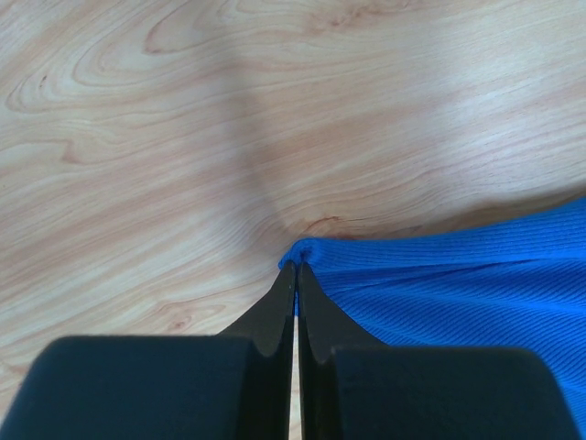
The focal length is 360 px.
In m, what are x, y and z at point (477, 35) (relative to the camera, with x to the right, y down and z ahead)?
(0.058, -0.060, 0.114)

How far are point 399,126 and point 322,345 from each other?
88 millimetres

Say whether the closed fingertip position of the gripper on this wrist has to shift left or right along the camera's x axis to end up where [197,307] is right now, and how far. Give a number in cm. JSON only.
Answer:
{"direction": "left", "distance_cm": 4.7}

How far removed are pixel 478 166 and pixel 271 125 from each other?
78mm

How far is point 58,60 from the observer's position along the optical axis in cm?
12.9

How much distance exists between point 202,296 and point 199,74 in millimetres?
96

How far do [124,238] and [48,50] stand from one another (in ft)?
0.251

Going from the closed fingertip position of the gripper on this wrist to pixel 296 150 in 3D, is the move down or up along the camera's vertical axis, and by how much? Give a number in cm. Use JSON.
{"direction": "up", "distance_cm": 4.7}

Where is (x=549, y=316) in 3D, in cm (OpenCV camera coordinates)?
(10.3, 3.9, 14.5)

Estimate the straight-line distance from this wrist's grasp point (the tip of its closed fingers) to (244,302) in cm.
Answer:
3.4

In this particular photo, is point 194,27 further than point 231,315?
No

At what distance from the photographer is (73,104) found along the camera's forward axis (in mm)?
135

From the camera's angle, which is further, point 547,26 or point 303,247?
point 303,247

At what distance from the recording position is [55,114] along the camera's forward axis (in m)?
0.137

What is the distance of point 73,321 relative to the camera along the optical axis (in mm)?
180

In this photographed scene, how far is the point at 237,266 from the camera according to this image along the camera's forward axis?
158mm

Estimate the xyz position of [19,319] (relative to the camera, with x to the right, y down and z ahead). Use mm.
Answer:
(-145, 50, 183)

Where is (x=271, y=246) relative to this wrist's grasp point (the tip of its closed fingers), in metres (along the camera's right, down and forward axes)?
(-0.011, -0.010, 0.003)

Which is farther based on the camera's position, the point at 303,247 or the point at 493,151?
the point at 303,247

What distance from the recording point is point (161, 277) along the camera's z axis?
0.164 meters

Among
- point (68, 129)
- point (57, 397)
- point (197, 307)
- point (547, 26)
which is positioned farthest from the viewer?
point (197, 307)

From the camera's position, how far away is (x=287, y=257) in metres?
0.152

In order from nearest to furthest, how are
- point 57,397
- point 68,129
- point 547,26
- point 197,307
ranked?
point 57,397 → point 547,26 → point 68,129 → point 197,307

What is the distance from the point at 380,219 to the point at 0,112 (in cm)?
15.6

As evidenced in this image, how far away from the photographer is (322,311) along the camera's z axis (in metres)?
0.093

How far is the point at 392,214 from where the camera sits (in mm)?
142

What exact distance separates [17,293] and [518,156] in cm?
23.3
